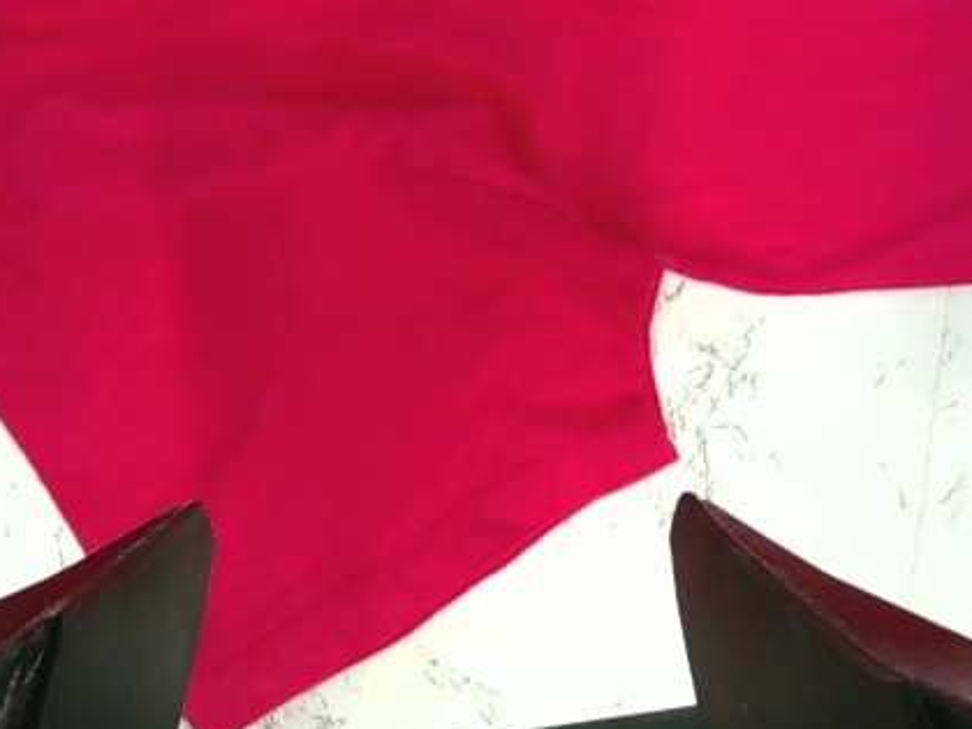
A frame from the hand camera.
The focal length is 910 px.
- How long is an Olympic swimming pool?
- 50 meters
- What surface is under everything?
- A white surface with grayish marbled veins
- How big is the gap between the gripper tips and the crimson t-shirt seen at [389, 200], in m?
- 0.15 meters.
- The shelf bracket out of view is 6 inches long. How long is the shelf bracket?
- 6 inches
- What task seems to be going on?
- A gripper seems to be handling or folding a piece of clothing.
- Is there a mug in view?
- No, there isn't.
